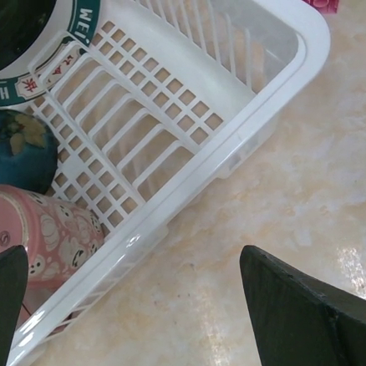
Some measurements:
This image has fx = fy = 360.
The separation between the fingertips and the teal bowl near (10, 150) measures 10.5 inches.
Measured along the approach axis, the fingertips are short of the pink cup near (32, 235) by 3.0 inches.
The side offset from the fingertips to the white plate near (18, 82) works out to 5.4 inches to the left.
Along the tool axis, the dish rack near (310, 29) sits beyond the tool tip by 5.2 inches.
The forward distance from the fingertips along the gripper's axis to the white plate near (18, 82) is 11.2 inches.
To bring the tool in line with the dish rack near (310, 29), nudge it right.
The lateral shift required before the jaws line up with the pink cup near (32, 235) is 3.1 inches to the left.
